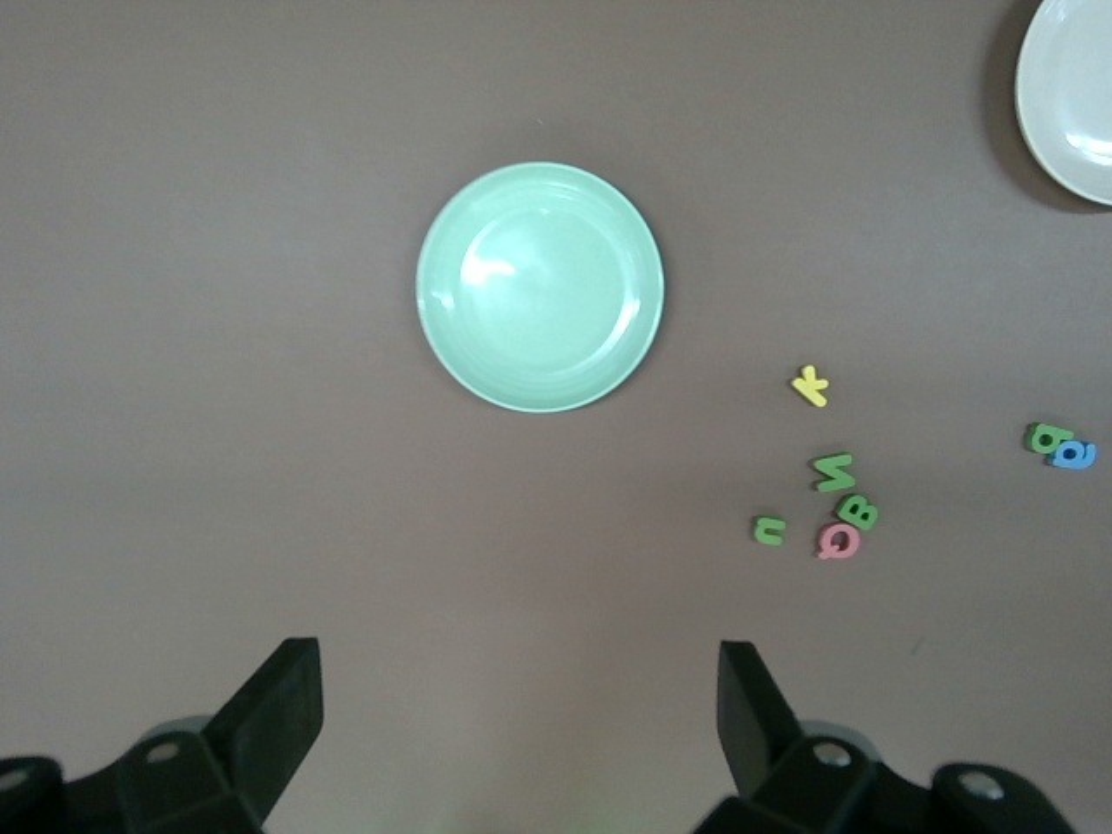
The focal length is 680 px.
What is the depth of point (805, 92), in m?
0.54
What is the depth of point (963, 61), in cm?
52.7
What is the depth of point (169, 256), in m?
0.58
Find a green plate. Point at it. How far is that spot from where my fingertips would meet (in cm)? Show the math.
Where the fingertips would meet: at (519, 679), depth ≈ 16.4 cm
Green plate: at (539, 268), depth ≈ 56.3 cm
Ahead = object depth − fingertip depth = 56.3 − 16.4 = 39.9 cm
Right of the fingertips ≈ -0.8 cm
Down from the fingertips ≈ -19.2 cm
Total distance = √(ahead² + right² + down²) = √(39.9² + (-0.8)² + (-19.2)²) = 44.3 cm
